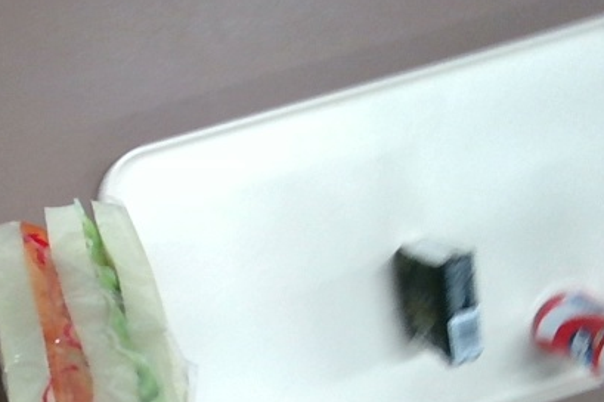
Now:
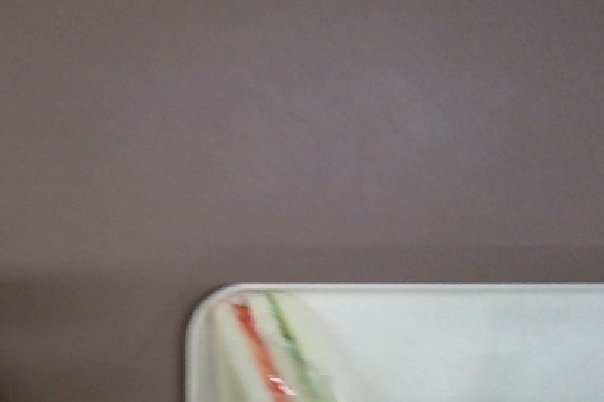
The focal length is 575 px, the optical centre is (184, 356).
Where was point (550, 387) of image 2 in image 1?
[445, 172]
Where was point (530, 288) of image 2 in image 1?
[402, 82]
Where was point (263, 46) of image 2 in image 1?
out of view
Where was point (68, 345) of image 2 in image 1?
hidden
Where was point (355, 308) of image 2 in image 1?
[246, 145]
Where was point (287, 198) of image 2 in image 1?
[153, 57]
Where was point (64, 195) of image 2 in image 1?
out of view
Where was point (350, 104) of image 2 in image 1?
out of view
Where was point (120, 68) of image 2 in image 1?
out of view
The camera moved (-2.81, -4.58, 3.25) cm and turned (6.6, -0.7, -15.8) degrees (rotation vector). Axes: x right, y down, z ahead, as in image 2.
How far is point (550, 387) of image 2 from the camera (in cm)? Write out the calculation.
Match in image 1: (445, 172)
Lens distortion: small
Corrected for the turn = (445, 172) rotated by (-6.6, 0.7, 15.8) degrees = (478, 318)
Disparity in x = 478 - 550 = -72 px
Pixels from centre = 478 - 184 = 294 px
Depth = (focal length · move right - pixels from centre · move ahead) / disparity = (575 · (-2.81) - 294 · 3.25) / (-72) = (-1615.75 - 955.5) / (-72) = -2571.25 / (-72) = 35.7 cm
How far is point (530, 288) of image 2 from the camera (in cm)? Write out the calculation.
Match in image 1: (402, 82)
Lens distortion: small
Corrected for the turn = (402, 82) rotated by (-6.6, 0.7, 15.8) degrees = (456, 224)
Disparity in x = 456 - 530 = -74 px
Pixels from centre = 456 - 184 = 272 px
Depth = (focal length · move right - pixels from centre · move ahead) / disparity = (575 · (-2.81) - 272 · 3.25) / (-74) = (-1615.75 - 884) / (-74) = -2499.75 / (-74) = 33.8 cm
